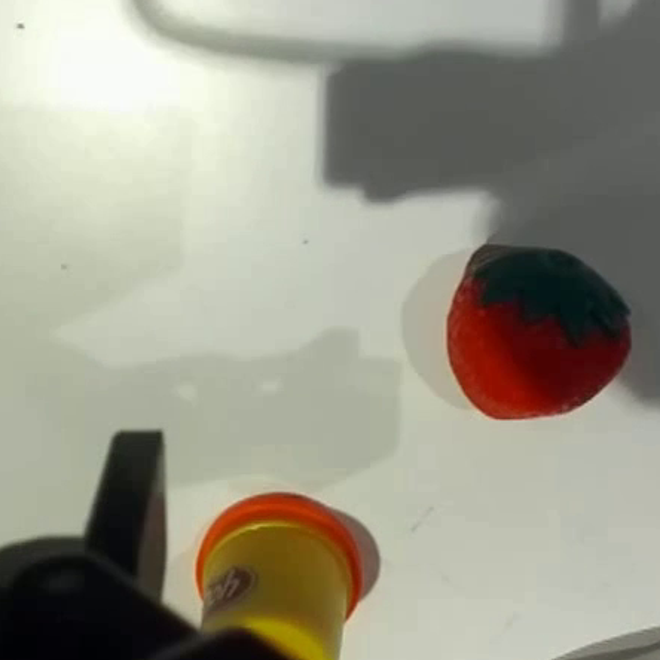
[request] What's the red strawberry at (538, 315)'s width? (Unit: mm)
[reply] roughly 44 millimeters
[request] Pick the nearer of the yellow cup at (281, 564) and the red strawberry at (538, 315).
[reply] It's the red strawberry.
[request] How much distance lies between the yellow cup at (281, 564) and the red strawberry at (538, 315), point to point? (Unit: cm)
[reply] They're about 10.4 centimeters apart.
